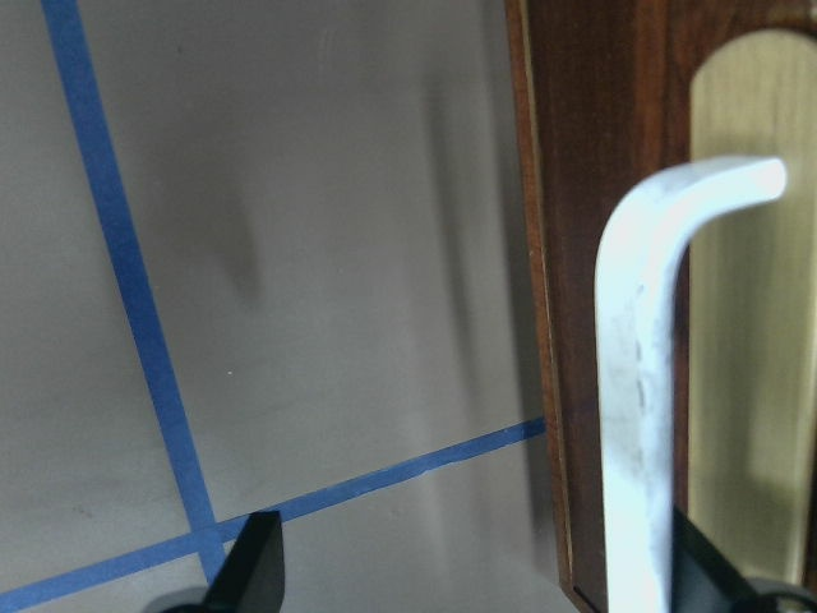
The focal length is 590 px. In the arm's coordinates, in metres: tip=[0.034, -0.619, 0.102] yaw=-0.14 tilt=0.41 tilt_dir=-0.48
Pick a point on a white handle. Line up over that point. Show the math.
White handle: pixel (651, 229)
Spot straight below the gripper: (347, 387)
Gap right in the picture ≈ 0.025 m
Gap up in the picture ≈ 0.080 m
Picture right, in the arm's axes = (cos(yaw), sin(yaw)) = (cos(-0.14), sin(-0.14)) = (0.990, -0.140)
Picture up, in the arm's axes = (-sin(yaw), cos(yaw)) = (0.140, 0.990)
Move = gap right × picture right + gap up × picture up = 0.025 × (0.990, -0.140) + 0.080 × (0.140, 0.990) = (0.036, 0.076) m
New position = tip + move = (0.034, -0.619) + (0.036, 0.076) = (0.070, -0.543) m
Distance to move = √(0.036² + 0.076²) = 0.084 m
Already lined up (within 0.02 m)? 0.084 ≥ 0.02, so no
